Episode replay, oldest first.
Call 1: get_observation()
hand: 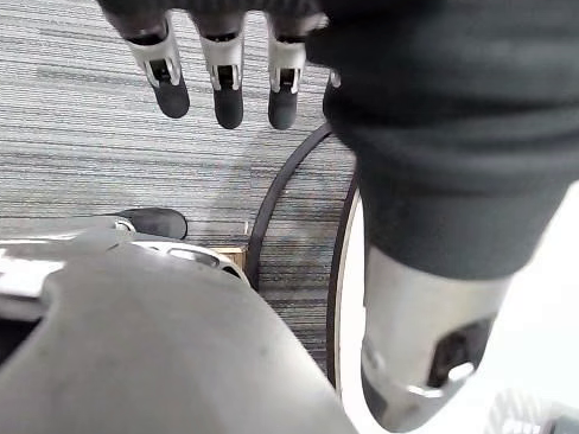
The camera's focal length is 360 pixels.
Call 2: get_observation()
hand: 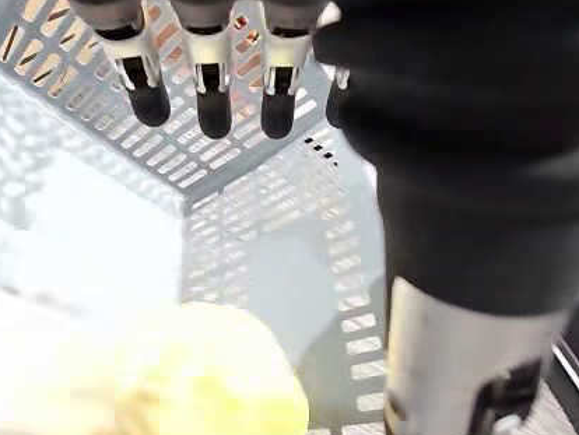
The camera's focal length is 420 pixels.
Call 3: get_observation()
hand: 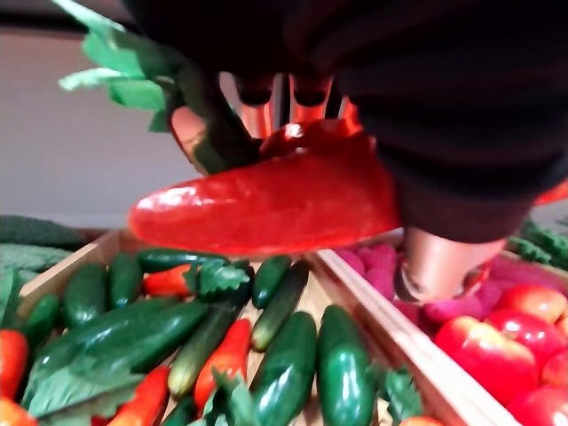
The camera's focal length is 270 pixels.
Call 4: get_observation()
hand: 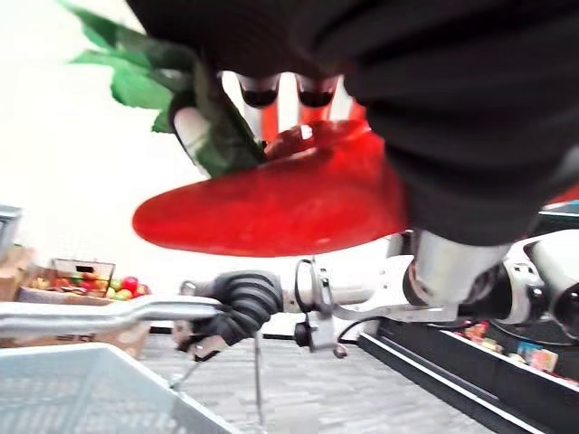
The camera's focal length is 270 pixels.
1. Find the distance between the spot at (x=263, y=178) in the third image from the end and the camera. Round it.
14 in
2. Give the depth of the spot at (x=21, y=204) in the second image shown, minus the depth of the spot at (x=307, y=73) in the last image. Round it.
8 in
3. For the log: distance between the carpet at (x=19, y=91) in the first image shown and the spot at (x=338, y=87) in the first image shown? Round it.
27 in
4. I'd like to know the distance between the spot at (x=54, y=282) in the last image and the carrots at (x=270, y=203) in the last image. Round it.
62 in
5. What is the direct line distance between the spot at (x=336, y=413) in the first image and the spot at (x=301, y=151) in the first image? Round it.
24 in
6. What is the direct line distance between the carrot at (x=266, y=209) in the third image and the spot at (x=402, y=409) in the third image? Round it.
8 in
